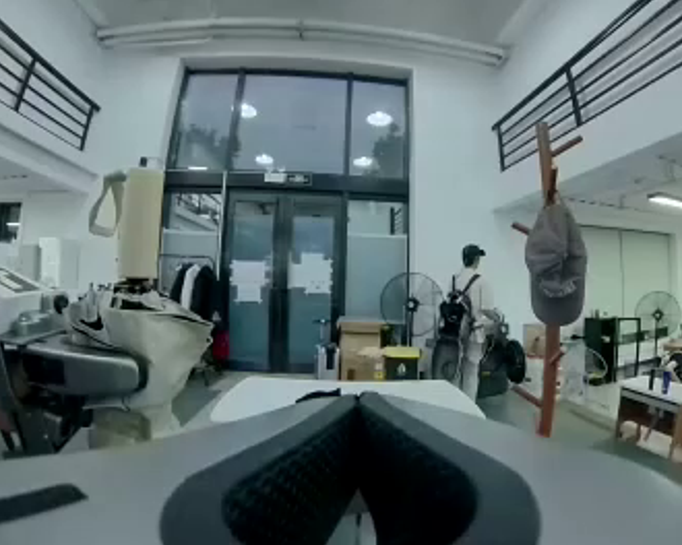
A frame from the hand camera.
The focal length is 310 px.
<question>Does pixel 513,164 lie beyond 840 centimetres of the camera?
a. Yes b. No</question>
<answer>b</answer>
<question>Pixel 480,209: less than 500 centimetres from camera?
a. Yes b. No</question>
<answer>a</answer>
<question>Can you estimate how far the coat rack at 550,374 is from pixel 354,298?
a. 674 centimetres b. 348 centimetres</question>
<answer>b</answer>
